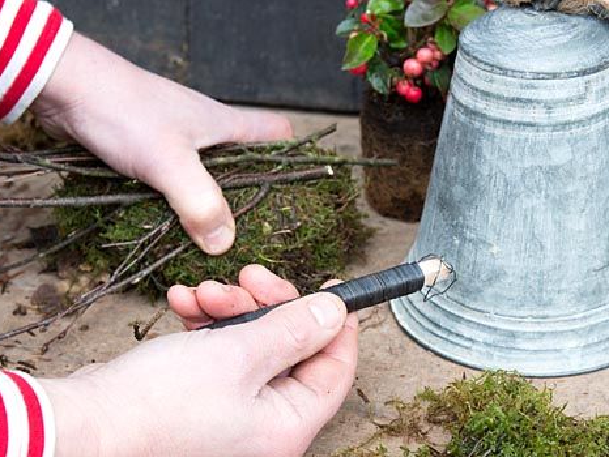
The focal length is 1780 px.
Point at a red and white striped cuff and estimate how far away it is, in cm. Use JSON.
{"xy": [8, 55], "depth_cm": 110.5}
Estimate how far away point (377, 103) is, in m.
1.164
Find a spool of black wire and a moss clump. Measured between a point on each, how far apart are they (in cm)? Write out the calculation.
Spool of black wire: pixel (367, 287), depth: about 98.1 cm
Moss clump: pixel (263, 230), depth: about 107.5 cm
Difference across the image: about 6.8 cm
Depth difference = 107.5 - 98.1 = 9.4 cm
Total distance = sqrt(difference across the image^2 + depth difference^2) = sqrt(6.8^2 + 9.4^2) = 11.6 cm
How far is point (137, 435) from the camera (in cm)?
91.3
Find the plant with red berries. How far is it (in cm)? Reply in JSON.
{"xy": [416, 7], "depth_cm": 109.1}
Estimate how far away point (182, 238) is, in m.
1.074
